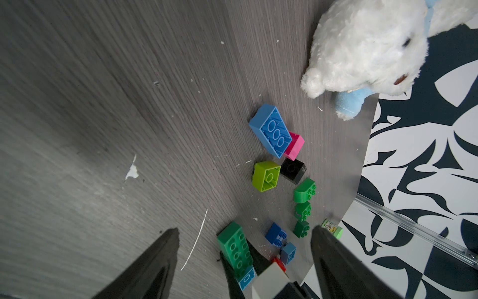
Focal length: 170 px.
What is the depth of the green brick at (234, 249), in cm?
24.2
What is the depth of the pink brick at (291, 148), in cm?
21.6
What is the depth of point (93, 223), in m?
0.13
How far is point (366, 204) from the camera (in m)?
0.84
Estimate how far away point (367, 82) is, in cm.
20.2
